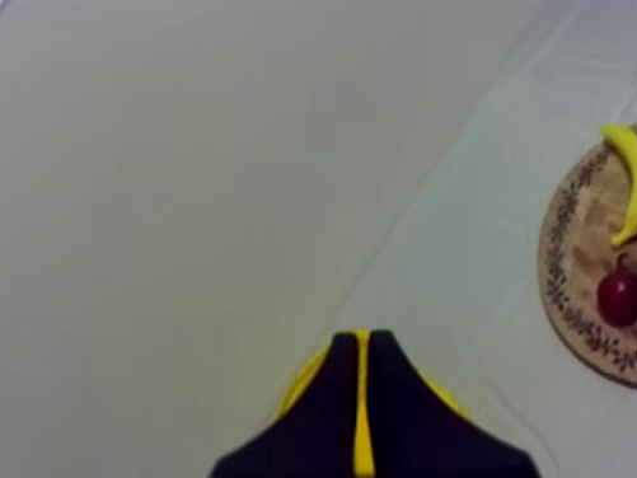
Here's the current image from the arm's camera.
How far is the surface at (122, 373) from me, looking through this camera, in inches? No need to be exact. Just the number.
23
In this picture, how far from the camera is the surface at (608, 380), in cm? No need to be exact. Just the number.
42
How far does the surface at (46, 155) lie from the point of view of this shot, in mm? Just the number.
496
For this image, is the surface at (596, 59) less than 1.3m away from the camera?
yes
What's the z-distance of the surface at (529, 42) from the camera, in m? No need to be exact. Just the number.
0.75
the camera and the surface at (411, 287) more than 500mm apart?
yes
